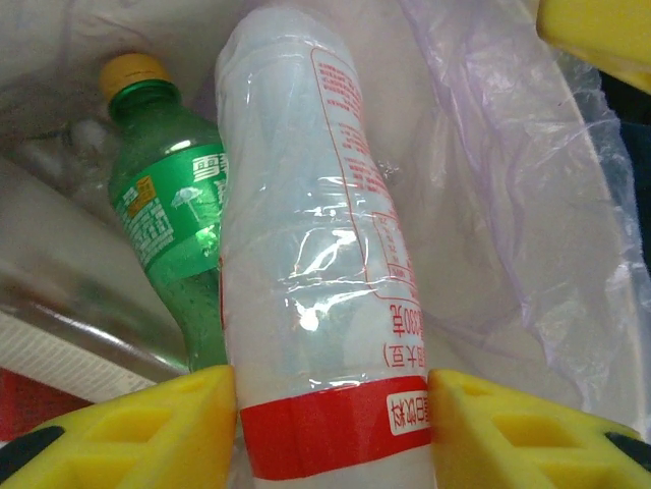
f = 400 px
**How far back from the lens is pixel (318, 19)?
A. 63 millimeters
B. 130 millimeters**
B

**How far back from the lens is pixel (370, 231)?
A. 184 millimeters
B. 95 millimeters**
B

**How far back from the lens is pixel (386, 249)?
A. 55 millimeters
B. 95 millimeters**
B

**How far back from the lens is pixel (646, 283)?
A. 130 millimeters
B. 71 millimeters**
A

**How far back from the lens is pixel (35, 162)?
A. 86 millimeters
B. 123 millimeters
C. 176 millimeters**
C

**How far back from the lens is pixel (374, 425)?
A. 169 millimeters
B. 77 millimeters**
B

